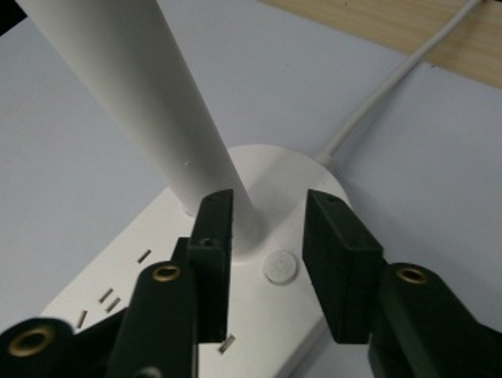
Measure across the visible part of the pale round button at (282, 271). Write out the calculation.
True span ~ 1.3 cm
Edges: (273, 254), (288, 282)
Apparent span = sqrt((288 - 273)**2 + (282 - 254)**2) = 32 px
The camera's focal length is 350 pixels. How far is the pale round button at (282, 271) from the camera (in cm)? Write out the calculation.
Distance = focal length * true span / apparent span = 350 * 1.3 / 32 = 14.2 cm
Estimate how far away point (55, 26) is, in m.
0.063
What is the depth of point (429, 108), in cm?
19.7
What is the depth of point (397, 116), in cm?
20.1
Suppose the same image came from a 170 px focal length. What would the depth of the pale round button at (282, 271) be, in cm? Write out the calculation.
Distance = focal length * true span / apparent span = 170 * 1.3 / 32 = 6.9 cm
